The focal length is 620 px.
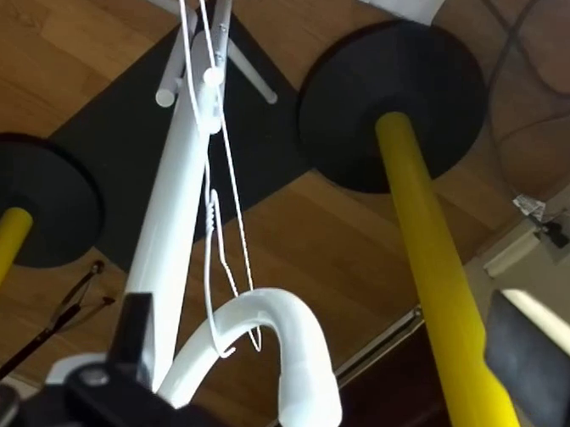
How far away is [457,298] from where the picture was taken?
0.822 meters

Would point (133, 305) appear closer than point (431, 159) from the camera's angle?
Yes

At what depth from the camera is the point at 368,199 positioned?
1412 millimetres

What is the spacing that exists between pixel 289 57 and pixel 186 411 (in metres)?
1.146

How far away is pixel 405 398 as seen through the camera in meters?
1.439

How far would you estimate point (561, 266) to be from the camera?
130.7cm

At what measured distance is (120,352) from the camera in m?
0.123

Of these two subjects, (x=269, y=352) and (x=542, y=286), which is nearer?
(x=542, y=286)

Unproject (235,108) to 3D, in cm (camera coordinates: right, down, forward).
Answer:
(-10.1, -20.9, 124.9)

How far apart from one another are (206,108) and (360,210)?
2.961 ft

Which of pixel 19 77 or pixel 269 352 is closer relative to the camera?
pixel 19 77

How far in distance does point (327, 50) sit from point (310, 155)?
213 millimetres

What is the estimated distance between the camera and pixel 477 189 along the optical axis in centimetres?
137.4

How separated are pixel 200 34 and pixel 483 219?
3.033 ft

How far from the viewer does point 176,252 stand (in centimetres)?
40.1

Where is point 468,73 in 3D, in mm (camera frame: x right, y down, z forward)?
(326, -252, 1186)

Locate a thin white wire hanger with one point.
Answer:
(208, 286)

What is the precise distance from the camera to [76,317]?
158.6 cm
